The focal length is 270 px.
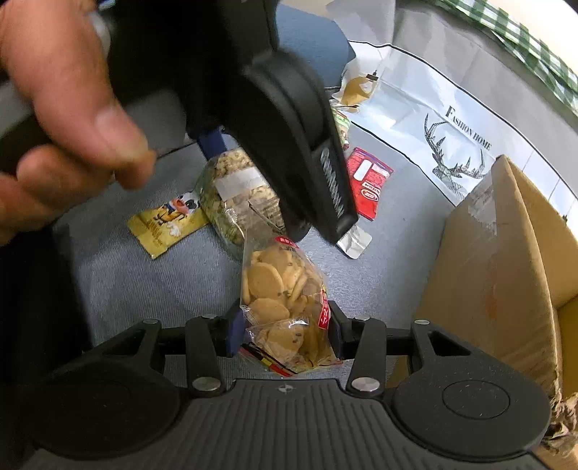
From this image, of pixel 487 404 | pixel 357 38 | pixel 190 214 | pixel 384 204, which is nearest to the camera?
pixel 487 404

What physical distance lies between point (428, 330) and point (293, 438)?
0.062 metres

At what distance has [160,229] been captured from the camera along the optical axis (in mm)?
194

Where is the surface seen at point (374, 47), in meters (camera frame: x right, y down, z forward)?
(0.173, -0.388, 0.410)

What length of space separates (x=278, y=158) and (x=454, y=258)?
0.215 metres

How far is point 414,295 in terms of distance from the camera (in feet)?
0.766

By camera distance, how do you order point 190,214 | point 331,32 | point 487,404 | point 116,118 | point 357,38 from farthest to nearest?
point 357,38 → point 331,32 → point 190,214 → point 116,118 → point 487,404

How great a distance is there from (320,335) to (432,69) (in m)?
0.589

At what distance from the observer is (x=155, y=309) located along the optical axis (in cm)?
15.8

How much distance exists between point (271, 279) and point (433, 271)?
211 millimetres

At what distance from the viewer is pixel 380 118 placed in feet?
1.642

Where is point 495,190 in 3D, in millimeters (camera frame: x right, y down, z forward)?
(221, -56, 219)

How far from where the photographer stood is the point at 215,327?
0.094m

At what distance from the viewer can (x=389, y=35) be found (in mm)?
407

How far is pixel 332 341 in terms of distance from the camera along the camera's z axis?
107mm

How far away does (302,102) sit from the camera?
0.072m

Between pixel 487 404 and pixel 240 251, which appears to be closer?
pixel 487 404

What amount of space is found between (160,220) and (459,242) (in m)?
0.283

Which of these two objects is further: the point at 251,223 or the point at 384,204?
the point at 384,204

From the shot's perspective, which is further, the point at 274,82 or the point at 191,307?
the point at 191,307

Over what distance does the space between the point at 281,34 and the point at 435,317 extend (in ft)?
1.169

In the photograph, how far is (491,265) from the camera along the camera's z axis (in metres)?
0.147

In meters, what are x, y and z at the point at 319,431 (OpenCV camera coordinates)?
(0.006, 0.037, 0.043)
